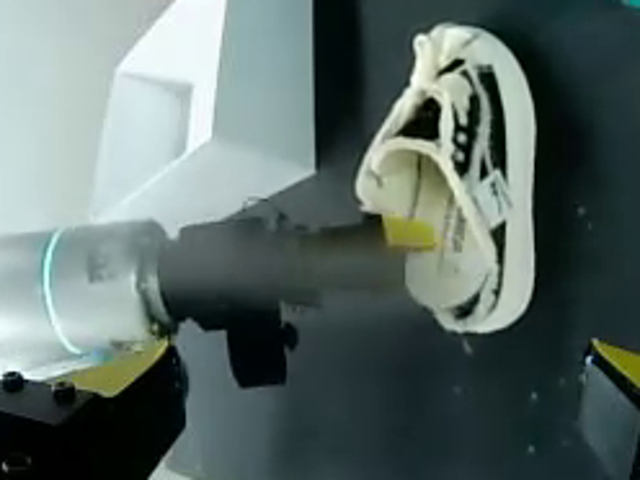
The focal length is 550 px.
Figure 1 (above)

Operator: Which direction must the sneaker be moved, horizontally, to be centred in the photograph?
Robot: Left.
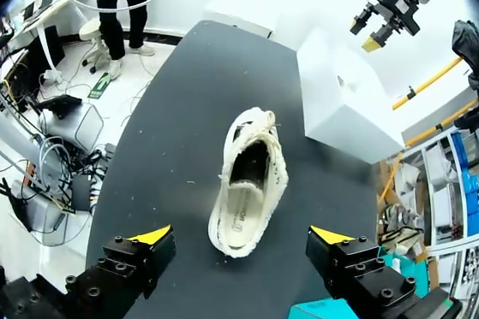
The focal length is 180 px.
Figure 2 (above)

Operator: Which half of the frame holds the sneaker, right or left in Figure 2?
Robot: Left.
